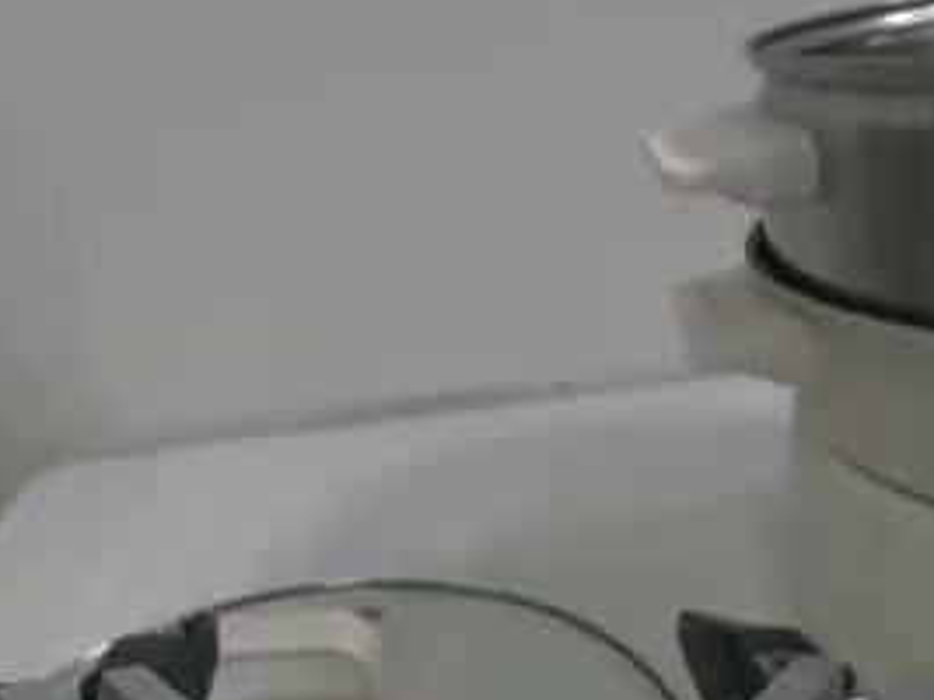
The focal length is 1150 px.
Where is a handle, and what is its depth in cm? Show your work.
Pixel: (736, 155)
Edges: (648, 157), (816, 157)
Apparent size = 816 − 648 = 168 px
True size ≈ 5.2 cm
Distance = focal length × true size ÷ apparent size = 1150 × 5.2 ÷ 168 = 35.6 cm
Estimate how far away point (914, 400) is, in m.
0.33
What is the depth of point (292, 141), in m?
0.69
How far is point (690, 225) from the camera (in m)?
0.69
